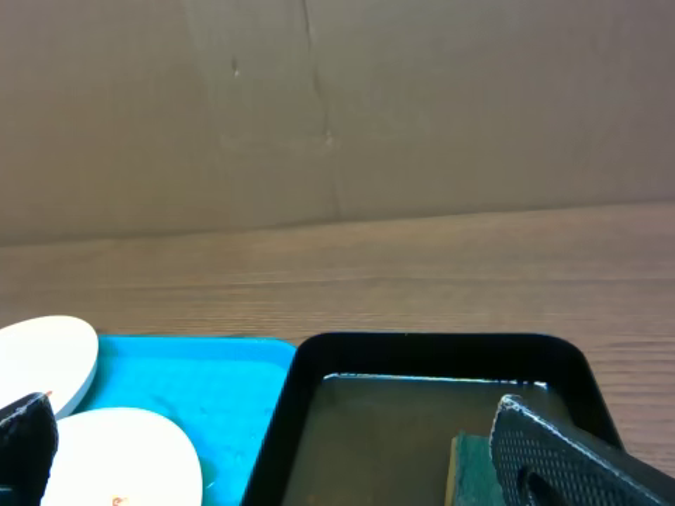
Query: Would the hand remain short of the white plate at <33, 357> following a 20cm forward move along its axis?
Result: yes
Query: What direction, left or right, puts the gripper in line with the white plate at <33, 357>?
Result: left
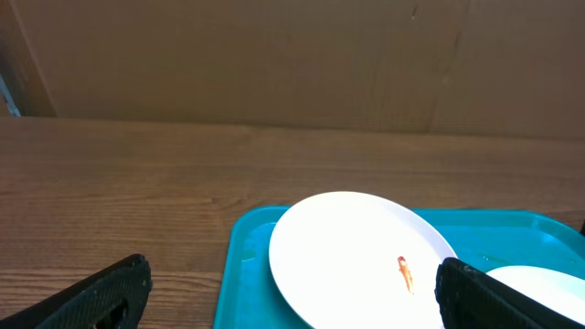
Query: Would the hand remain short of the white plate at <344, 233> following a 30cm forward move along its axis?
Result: no
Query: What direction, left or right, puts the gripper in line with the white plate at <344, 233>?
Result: right
